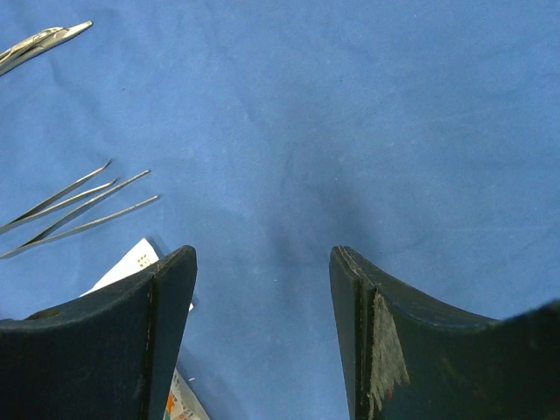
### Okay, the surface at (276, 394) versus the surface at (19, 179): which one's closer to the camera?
The surface at (276, 394)

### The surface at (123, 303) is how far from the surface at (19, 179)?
Approximately 0.246 metres

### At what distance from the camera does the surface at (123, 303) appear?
Approximately 0.081 metres

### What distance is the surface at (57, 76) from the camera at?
Approximately 0.255 metres

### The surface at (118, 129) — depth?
Approximately 0.246 metres

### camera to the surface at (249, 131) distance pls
Approximately 0.229 metres

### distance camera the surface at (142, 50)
Approximately 0.242 metres

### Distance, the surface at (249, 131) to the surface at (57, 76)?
Approximately 0.156 metres

